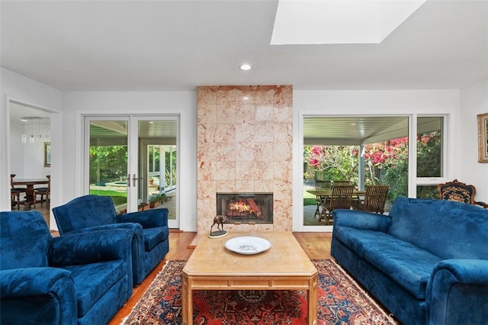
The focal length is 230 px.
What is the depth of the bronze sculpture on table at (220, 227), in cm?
238.9
